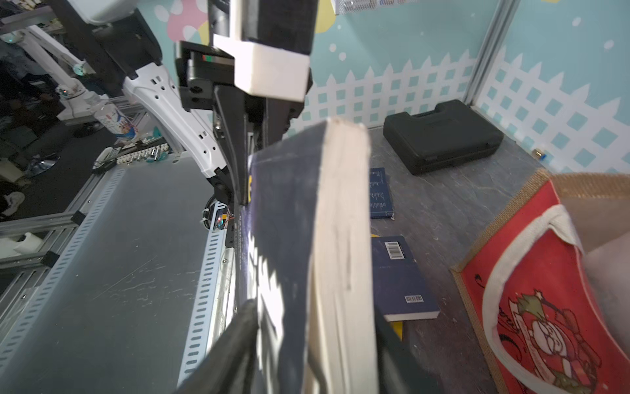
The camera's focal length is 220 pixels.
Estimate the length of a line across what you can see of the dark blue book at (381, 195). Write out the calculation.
Real size ≈ 13.1 cm
Opposite edges: (380, 167), (382, 218)
Size in pixels = √((382 − 380)² + (218 − 167)²) = 51 px
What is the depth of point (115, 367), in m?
0.378
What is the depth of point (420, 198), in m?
0.530
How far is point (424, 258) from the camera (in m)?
0.437
